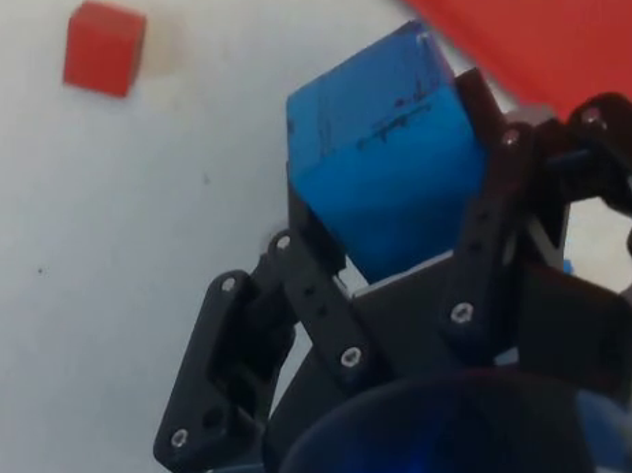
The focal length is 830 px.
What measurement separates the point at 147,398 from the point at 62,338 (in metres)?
0.066

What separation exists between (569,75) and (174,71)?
0.602ft

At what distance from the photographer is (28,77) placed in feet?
1.306

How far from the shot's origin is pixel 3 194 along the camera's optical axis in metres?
0.433

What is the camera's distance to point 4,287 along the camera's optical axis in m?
0.467

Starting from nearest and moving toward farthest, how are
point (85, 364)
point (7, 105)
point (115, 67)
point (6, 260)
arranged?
1. point (115, 67)
2. point (7, 105)
3. point (6, 260)
4. point (85, 364)

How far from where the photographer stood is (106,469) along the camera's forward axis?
54.7 cm

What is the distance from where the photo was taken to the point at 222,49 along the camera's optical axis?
0.389 m

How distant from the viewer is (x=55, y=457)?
541 millimetres

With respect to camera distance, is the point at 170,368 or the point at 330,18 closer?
the point at 330,18

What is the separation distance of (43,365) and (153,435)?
85 millimetres

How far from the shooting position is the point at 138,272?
45.9 centimetres

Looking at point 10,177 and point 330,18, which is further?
point 10,177

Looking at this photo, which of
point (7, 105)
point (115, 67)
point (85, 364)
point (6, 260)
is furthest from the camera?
point (85, 364)

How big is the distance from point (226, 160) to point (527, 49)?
0.499 ft

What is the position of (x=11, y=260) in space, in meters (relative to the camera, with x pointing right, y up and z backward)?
(-0.169, -0.013, -0.456)

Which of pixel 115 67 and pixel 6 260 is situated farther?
pixel 6 260

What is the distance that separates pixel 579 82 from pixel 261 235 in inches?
6.82

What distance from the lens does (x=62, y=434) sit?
52.9 cm

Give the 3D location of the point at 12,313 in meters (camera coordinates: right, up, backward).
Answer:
(-0.176, -0.045, -0.476)

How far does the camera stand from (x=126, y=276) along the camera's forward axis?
0.461m

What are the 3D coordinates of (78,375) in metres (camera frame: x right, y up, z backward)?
(-0.145, -0.085, -0.502)

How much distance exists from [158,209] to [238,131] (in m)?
0.064
